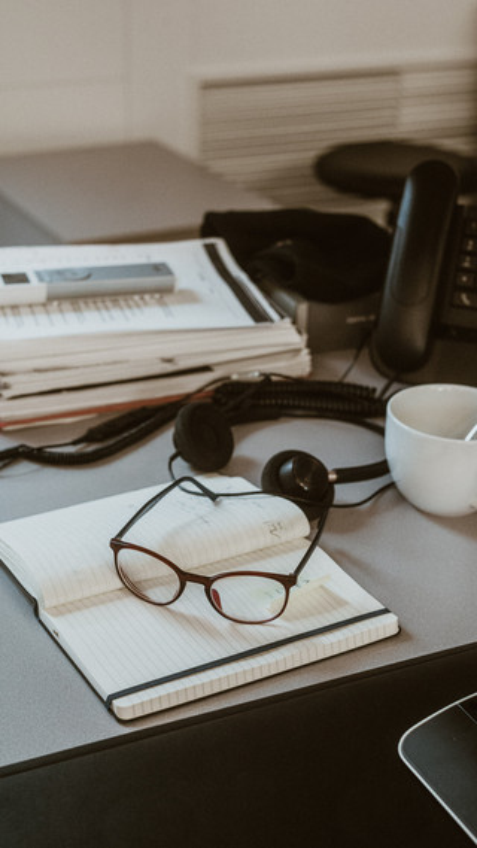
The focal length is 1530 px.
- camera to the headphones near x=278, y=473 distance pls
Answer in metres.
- 1.156 metres
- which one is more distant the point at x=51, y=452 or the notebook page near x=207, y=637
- the point at x=51, y=452
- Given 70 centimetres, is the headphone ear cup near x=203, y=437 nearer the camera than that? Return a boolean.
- false
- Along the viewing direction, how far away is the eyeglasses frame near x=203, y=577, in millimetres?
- 1031 millimetres
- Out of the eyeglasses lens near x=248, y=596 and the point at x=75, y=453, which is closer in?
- the eyeglasses lens near x=248, y=596
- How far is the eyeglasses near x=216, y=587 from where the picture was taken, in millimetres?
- 1048 millimetres
